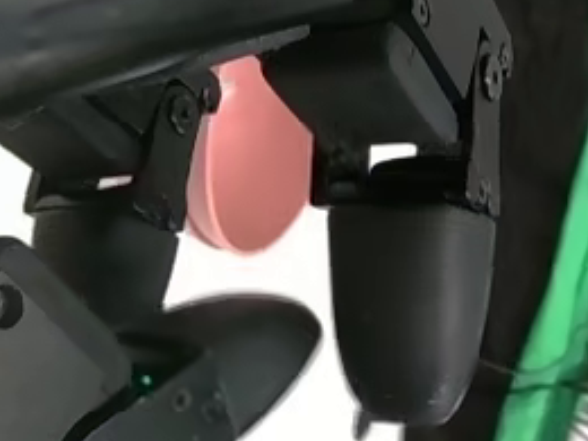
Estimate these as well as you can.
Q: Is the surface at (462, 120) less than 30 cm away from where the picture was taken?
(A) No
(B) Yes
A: (B)
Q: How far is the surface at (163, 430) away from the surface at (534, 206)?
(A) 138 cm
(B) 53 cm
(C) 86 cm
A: (C)
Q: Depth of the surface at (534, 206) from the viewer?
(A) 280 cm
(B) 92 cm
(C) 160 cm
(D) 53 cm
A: (B)
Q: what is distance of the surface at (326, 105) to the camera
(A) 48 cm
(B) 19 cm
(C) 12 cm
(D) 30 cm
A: (C)
